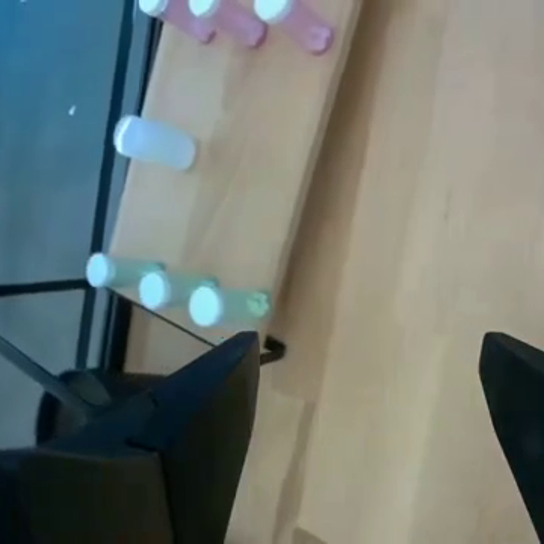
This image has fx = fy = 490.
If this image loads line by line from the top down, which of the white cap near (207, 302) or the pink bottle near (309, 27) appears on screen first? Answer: The pink bottle.
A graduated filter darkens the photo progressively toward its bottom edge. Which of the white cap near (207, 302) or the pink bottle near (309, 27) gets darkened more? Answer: The white cap.
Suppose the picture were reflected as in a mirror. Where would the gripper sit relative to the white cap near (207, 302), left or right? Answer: Left.
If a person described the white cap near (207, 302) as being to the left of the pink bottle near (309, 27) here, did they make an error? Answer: No.
